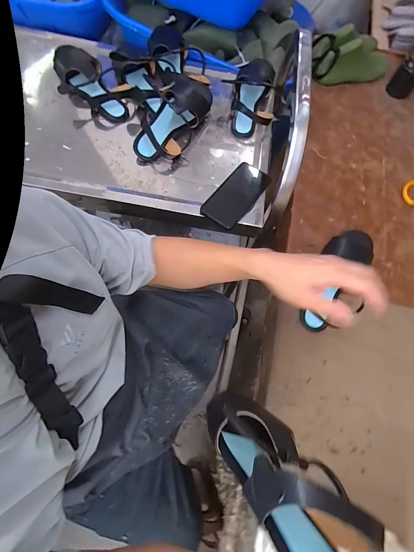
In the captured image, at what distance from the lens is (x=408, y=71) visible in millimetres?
693

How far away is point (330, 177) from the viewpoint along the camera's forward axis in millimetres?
623

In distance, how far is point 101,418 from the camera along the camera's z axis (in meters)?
0.371

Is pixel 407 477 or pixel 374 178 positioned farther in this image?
pixel 374 178

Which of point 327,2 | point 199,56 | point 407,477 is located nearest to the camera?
point 407,477

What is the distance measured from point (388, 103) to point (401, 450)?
845 millimetres

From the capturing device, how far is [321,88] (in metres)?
0.745

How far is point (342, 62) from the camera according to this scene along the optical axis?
28.15 inches

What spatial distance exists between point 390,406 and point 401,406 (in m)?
0.019

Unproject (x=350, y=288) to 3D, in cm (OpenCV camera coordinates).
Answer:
(15.8, 1.4, 28.9)

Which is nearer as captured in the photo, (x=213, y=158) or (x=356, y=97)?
(x=213, y=158)

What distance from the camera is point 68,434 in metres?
0.295

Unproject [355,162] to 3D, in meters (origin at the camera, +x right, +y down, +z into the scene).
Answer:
(0.370, -0.284, 0.656)

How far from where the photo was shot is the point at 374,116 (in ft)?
2.323

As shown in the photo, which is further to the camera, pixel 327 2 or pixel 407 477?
pixel 327 2

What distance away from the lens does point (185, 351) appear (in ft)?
2.084

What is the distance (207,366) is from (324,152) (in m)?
0.626

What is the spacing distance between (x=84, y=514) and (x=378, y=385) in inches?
23.36

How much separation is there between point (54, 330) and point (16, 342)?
0.154 ft

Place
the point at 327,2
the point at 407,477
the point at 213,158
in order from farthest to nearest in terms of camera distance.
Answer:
the point at 327,2 > the point at 213,158 > the point at 407,477

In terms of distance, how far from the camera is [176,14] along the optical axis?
2.636 feet

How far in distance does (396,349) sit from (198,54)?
82.9cm

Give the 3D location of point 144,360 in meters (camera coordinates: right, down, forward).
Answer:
(-0.129, 0.175, 0.543)
